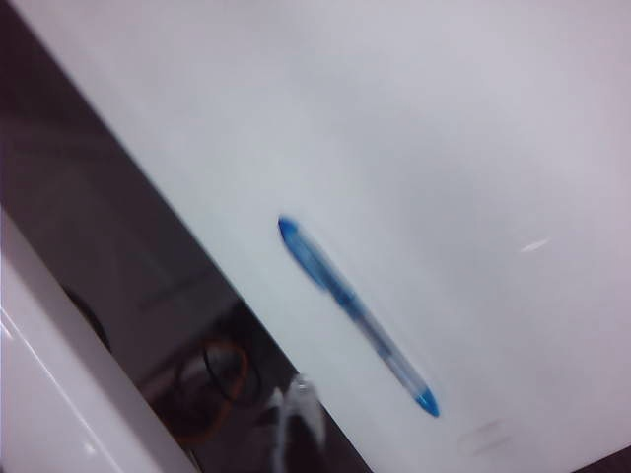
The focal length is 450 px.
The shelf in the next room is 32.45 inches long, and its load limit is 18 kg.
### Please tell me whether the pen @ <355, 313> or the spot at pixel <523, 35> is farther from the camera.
the pen @ <355, 313>

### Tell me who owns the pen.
Can't tell from the photo.

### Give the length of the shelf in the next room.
32.45 inches

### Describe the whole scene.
A blue pen lies on a smooth white surface, seen at a tilt. To the left is a dark gap with some blurry cables in it, and another pale surface lies beyond that. A blurry grey object pokes in at the bottom edge.

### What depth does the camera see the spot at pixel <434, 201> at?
259 millimeters

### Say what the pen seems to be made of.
It seems to be made of plastic, part of it see-through.

